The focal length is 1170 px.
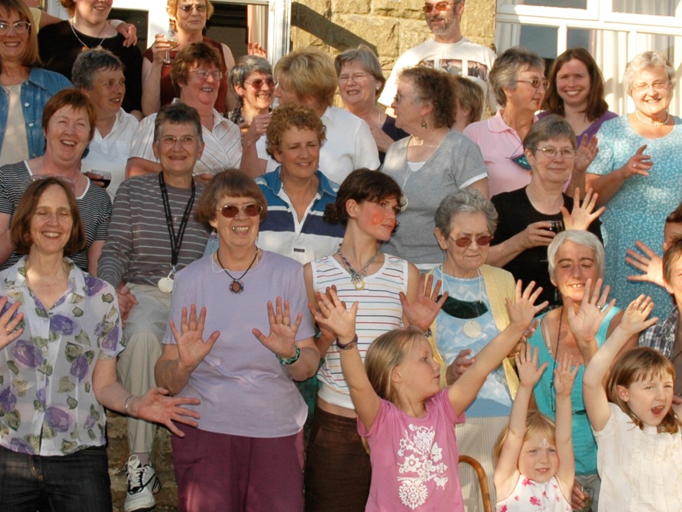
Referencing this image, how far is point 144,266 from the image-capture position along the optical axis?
14.7 feet

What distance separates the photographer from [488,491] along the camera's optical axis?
4022mm

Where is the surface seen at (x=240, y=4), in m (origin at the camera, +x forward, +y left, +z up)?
(7.54, 0.66, 1.63)

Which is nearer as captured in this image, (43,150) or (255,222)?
(255,222)

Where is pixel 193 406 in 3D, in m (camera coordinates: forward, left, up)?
(3.92, 0.50, -0.51)

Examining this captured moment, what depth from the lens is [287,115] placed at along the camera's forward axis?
180 inches

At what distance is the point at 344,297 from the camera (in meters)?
4.12

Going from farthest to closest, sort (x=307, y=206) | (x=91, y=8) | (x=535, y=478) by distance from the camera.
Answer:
1. (x=91, y=8)
2. (x=307, y=206)
3. (x=535, y=478)

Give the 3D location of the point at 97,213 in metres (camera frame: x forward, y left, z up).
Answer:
(4.60, 0.97, 0.17)

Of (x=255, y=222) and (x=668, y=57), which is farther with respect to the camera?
(x=668, y=57)

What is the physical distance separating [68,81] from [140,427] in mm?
1875

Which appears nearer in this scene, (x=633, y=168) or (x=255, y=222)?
(x=255, y=222)

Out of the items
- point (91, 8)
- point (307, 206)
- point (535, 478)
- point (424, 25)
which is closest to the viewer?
point (535, 478)

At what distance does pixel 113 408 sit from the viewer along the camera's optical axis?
3.79 m

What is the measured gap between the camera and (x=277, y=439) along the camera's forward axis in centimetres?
396

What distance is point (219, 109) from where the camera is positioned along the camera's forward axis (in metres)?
5.70

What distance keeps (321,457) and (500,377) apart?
2.32ft

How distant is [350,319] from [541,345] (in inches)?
35.3

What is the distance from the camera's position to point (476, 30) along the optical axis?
7.60 metres

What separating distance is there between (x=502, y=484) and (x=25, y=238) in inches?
70.5

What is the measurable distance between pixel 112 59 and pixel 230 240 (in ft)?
5.32

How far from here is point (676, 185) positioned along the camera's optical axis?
5079 millimetres

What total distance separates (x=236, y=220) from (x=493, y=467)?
123cm
